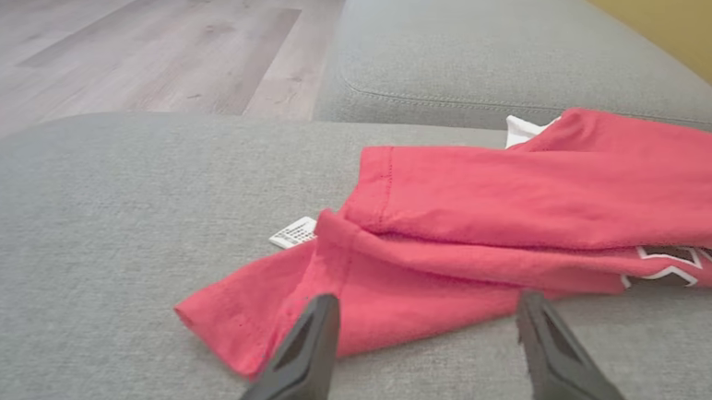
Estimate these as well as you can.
Can you tell if the spot at pixel (54, 29) is more than 900 mm away from the camera?
Answer:
Yes
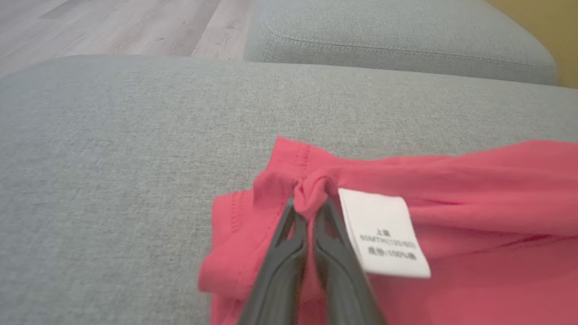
Can you tell if the small white label located at (385, 234) is more than 200 mm away from the camera?
Answer:
No
